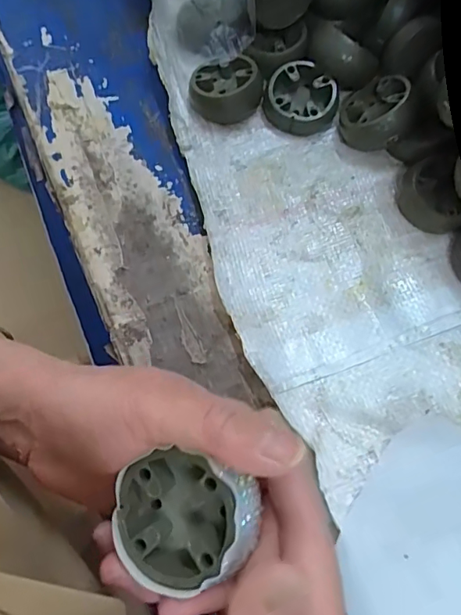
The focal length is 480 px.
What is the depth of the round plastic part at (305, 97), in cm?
35.1
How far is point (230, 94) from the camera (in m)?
0.34
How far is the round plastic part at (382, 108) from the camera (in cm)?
33.3
